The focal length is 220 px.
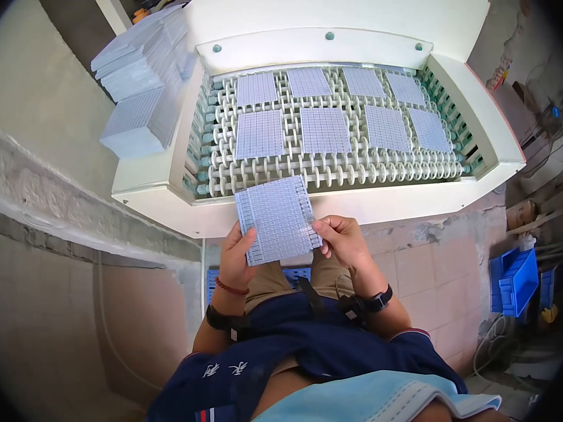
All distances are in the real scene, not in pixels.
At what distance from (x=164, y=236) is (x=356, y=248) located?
0.87 metres

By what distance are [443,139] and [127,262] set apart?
1.71 meters

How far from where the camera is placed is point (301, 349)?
238mm

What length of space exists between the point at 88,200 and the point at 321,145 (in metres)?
0.66

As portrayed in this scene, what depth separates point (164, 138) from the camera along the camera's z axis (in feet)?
1.08

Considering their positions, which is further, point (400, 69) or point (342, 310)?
point (400, 69)

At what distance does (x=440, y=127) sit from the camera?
0.43 meters

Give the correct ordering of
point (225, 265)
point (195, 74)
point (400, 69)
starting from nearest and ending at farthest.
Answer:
point (225, 265), point (195, 74), point (400, 69)

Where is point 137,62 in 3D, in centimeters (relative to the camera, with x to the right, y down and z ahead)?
(-25.6, -26.6, 25.2)

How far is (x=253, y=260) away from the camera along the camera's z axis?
1.147 ft

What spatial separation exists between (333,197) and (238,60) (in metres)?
0.45

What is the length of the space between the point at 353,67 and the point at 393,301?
2.072 ft

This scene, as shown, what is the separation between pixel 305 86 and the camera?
1.605 ft

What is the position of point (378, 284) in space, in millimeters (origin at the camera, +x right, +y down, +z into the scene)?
(169, 129, 334)

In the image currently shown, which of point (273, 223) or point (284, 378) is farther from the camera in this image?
point (273, 223)

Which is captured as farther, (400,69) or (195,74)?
(400,69)

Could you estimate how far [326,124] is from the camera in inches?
17.41

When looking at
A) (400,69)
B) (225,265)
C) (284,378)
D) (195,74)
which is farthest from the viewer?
(400,69)

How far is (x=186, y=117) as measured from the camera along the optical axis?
1.307 feet

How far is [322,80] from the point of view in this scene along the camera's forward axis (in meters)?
0.50

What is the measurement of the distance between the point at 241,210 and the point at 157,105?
0.805 feet

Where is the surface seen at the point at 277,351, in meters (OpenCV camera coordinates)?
(-0.003, 0.177, 0.232)

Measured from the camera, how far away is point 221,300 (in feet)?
1.14
